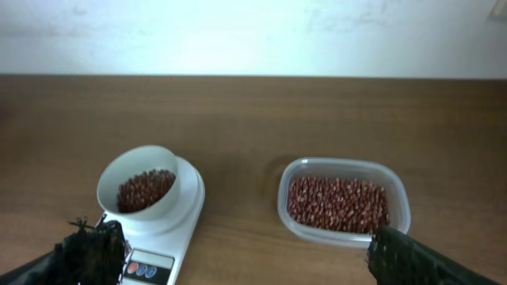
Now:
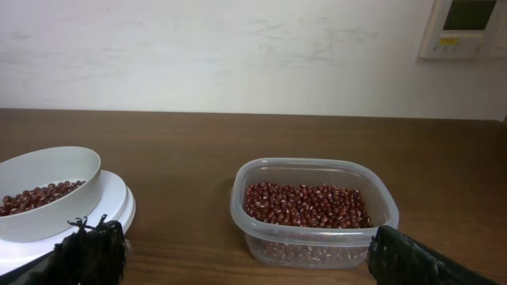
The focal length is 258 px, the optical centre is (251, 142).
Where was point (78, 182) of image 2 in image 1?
[162, 170]
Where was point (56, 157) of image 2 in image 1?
[144, 153]
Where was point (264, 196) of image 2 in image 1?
[304, 190]
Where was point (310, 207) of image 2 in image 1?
[341, 199]
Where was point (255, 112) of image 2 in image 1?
[298, 74]
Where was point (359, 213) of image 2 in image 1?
[380, 209]
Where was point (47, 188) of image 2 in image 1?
[143, 177]
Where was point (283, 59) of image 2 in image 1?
[329, 23]
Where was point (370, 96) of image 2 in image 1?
[423, 58]
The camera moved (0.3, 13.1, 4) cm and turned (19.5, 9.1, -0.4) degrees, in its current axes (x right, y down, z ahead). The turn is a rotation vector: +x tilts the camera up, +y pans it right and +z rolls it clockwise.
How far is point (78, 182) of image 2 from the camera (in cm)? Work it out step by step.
Match in image 1: (162, 170)
Lens distortion: small
Without the rotation = (162, 170) rotated by (-19.5, -9.1, 0.4) degrees = (99, 272)
Disparity in y = 272 − 182 = 90 px
Pixels from centre = 272 − 142 = 130 px
Depth = (focal length × move down − pixels from centre × move ahead) / disparity = (258 × 13.1 − 130 × 4) / 90 = (3379.8 − 520) / 90 = 2859.8 / 90 = 31.8 cm
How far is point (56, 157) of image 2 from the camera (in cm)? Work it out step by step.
Match in image 1: (144, 153)
Lens distortion: small
Without the rotation = (144, 153) rotated by (-19.5, -9.1, 0.4) degrees = (80, 250)
Disparity in y = 250 − 157 = 93 px
Pixels from centre = 250 − 142 = 108 px
Depth = (focal length × move down − pixels from centre × move ahead) / disparity = (258 × 13.1 − 108 × 4) / 93 = (3379.8 − 432) / 93 = 2947.8 / 93 = 31.7 cm
